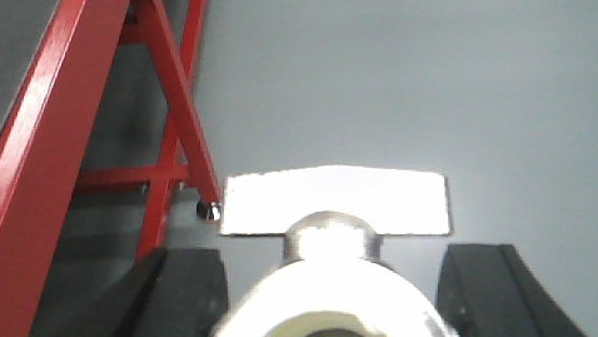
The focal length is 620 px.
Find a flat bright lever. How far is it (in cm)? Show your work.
Pixel: (337, 199)
Endpoints: (224, 201), (448, 201)
Apparent size = 448 - 224 = 224 px
True size ≈ 8.7 cm
Depth = focal length · true size / apparent size = 620 · 8.7 / 224 = 24.1 cm
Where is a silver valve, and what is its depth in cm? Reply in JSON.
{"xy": [330, 331], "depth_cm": 11.6}
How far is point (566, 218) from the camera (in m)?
1.38
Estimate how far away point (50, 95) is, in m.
0.61
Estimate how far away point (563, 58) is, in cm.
173.6
